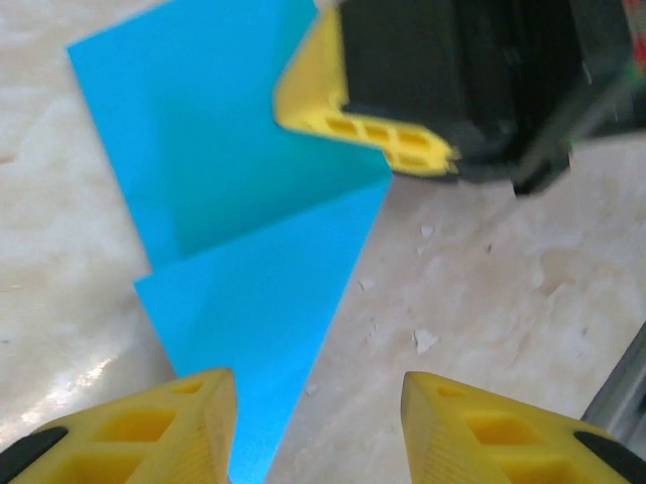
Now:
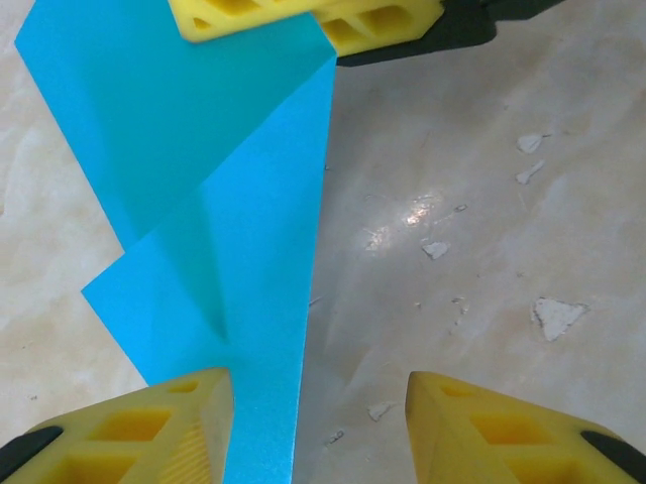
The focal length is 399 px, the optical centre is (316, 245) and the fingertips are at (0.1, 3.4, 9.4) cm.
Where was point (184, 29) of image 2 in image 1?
[285, 120]
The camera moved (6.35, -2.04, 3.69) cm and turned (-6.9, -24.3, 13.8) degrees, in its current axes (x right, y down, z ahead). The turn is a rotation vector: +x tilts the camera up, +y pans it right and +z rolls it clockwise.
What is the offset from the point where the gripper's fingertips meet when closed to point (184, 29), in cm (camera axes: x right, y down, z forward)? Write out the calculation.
Match in image 1: (285, 120)
Lens distortion: small
With the camera's turn undone = (285, 120) rotated by (6.9, 24.3, -13.8) degrees = (422, 49)
Disparity in x = 422 - 184 = 238 px
Pixels from centre = 422 - 316 = 106 px
Depth = (focal length * move right - pixels from centre * move ahead) / disparity = (399 * 6.35 - 106 * 3.69) / 238 = (2533.65 - 391.14) / 238 = 2142.51 / 238 = 9.0 cm
Right of the camera = (x - centre x) * depth / focal length = (184 - 316) * 9.0 / 399 = -3.0 cm
Down from the camera = (y - centre y) * depth / focal length = (29 - 245) * 9.0 / 399 = -4.9 cm
Offset = (right, down, depth) - fingertips = (-3.0, -4.9, 9.0) - (0.1, 3.4, 9.4) = (-3.1, -8.3, -0.4) cm
Is that point where the fingertips would close? no
